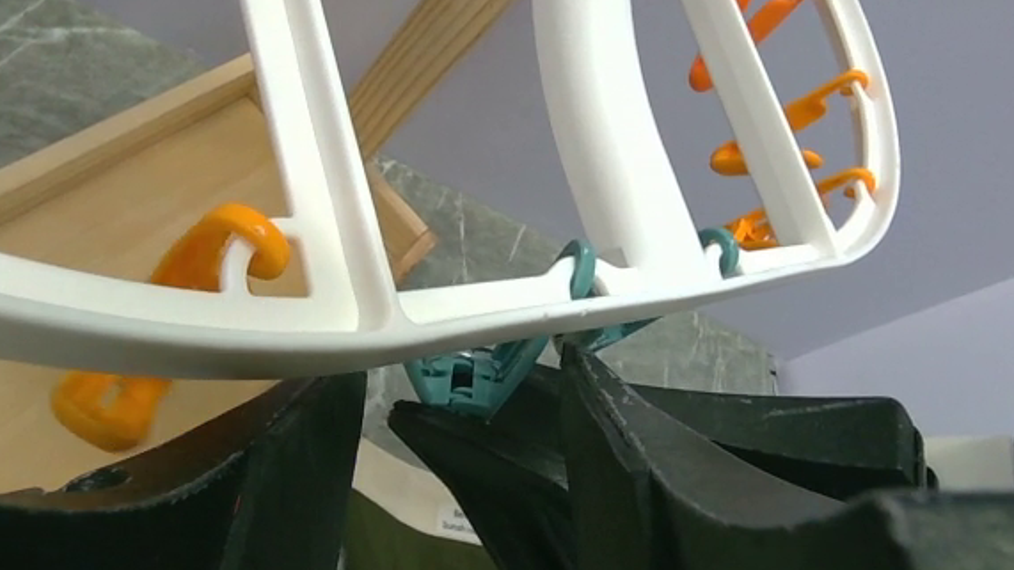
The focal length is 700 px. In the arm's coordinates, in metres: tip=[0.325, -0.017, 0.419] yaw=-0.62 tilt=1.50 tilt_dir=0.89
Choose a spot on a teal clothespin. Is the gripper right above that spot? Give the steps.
Teal clothespin: pixel (466, 382)
Spot straight below the gripper: (461, 355)
Error right in the picture ≈ 0.016 m
Error up in the picture ≈ 0.007 m (measured in the arm's xy plane; from this camera angle, the point appears below the landing spot)
Picture right, in the arm's axes = (cos(yaw), sin(yaw)) = (cos(-0.62), sin(-0.62)) = (0.814, -0.581)
Picture up, in the arm's axes = (-sin(yaw), cos(yaw)) = (0.581, 0.814)
Move = error right · picture right + error up · picture up = 0.016 · (0.814, -0.581) + 0.007 · (0.581, 0.814) = (0.017, -0.004) m
New position = tip + move = (0.325, -0.017) + (0.017, -0.004) = (0.342, -0.021) m
Length of the move = √(0.017² + (-0.004)²) = 0.017 m
Lined up (within 0.02 m)? 0.017 < 0.02, so yes
